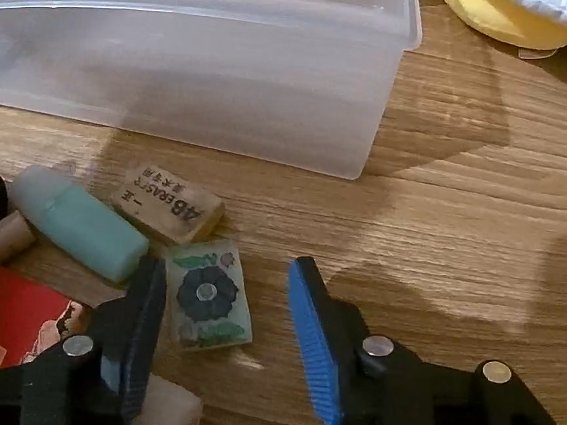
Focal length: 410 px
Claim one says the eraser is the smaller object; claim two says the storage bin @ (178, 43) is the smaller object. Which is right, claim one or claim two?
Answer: claim one
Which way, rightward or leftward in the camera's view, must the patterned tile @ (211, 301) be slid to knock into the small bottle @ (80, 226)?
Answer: leftward
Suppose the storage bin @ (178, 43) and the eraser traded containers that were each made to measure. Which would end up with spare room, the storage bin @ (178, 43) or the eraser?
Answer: the eraser
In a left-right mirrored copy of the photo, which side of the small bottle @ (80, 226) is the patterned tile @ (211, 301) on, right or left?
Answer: left
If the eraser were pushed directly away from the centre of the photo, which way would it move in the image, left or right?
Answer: left
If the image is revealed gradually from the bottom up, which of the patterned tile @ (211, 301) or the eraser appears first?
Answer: the patterned tile
